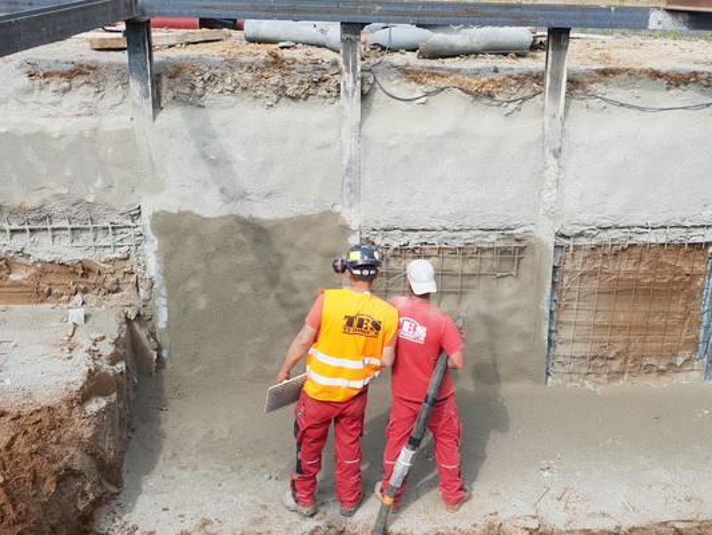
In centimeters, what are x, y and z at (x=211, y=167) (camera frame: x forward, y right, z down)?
(622, -105, -73)

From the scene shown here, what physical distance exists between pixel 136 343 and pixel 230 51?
2508 mm

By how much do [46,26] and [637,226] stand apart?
444 cm

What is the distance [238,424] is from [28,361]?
5.17 ft

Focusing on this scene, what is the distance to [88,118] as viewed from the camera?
6.20m

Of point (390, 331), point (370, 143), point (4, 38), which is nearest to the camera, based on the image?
point (4, 38)

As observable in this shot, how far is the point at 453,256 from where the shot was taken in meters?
6.53

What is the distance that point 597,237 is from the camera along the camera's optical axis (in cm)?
653

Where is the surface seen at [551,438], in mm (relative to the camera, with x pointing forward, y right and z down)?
(6300, 1488, 1300)

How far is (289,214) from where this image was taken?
636 centimetres

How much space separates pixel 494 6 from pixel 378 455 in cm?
331

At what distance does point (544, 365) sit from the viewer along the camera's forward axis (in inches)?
267

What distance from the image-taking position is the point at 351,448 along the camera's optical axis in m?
5.35

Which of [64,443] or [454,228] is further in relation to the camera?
[454,228]

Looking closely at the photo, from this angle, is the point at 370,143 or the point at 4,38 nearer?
the point at 4,38

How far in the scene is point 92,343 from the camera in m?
6.02

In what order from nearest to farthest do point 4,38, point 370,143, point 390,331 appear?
point 4,38, point 390,331, point 370,143

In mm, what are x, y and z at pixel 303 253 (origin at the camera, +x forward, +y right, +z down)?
(6446, -396, -107)

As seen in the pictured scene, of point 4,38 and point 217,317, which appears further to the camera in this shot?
point 217,317

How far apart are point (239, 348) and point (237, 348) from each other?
2 centimetres

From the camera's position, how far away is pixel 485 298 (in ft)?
21.7

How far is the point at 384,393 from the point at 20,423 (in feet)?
9.20

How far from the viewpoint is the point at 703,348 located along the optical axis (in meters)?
6.91
